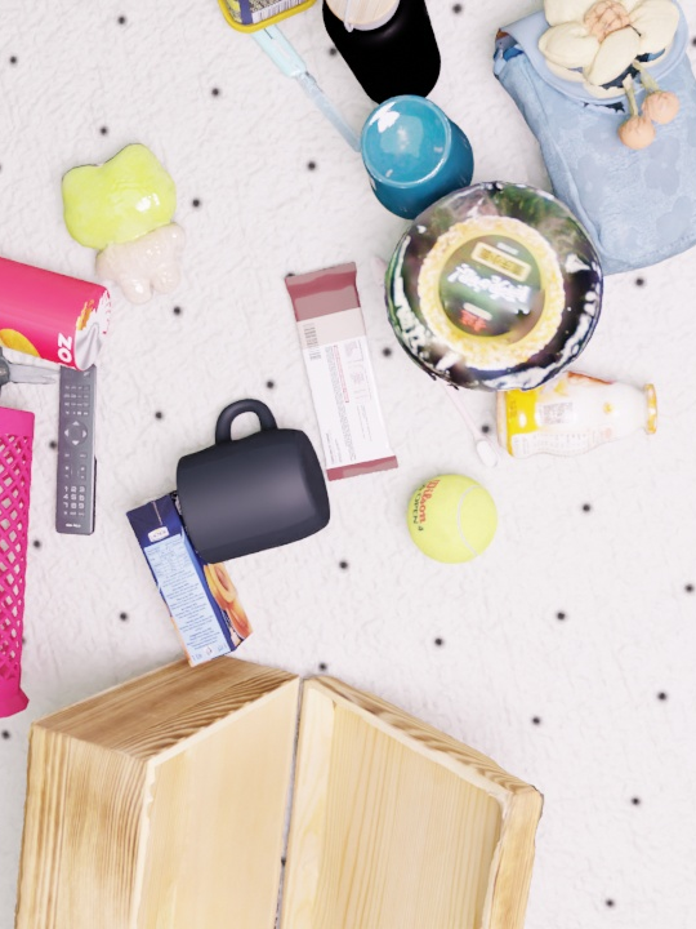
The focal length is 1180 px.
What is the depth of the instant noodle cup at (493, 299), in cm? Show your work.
Edges: (383, 285), (602, 285)
Real span ≈ 15.0 cm
Span in the image = 602 − 383 = 219 px
Depth = focal length × real span / span in the image = 1180 × 15.0 / 219 = 80.8 cm
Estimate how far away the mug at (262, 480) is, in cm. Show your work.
Edges: (227, 405), (272, 549)
Real span ≈ 11.3 cm
Span in the image = √((272 − 227)² + (549 − 405)²) = 151 px
Depth = focal length × real span / span in the image = 1180 × 11.3 / 151 = 88.3 cm
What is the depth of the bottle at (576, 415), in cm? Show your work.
Edges: (496, 433), (656, 390)
Real span ≈ 11.6 cm
Span in the image = √((656 − 496)² + (433 − 390)²) = 166 px
Depth = focal length × real span / span in the image = 1180 × 11.6 / 166 = 82.5 cm
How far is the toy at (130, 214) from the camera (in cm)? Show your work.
Edges: (87, 165), (144, 303)
Real span ≈ 11.4 cm
Span in the image = √((144 − 87)² + (303 − 165)²) = 149 px
Depth = focal length × real span / span in the image = 1180 × 11.4 / 149 = 90.3 cm
